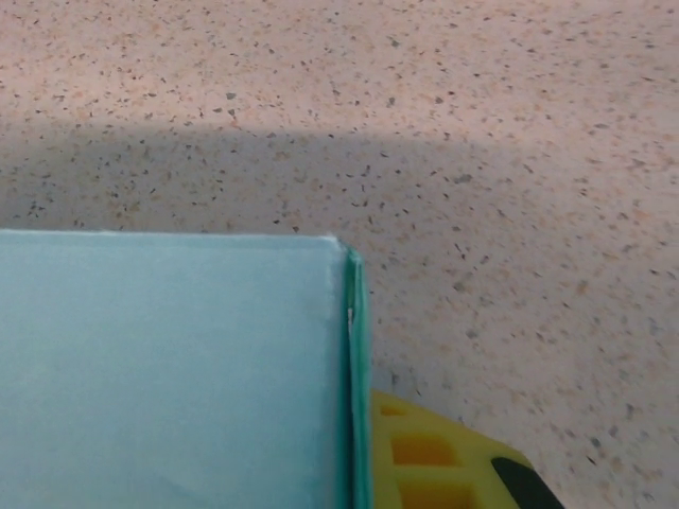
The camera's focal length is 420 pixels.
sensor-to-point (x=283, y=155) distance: 0.175 m
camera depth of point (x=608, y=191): 0.158 m
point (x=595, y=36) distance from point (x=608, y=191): 0.076 m
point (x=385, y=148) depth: 0.172 m
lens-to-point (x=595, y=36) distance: 0.180 m
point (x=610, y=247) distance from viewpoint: 0.152 m
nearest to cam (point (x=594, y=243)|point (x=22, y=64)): point (x=594, y=243)
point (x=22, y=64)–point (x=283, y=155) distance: 0.145 m
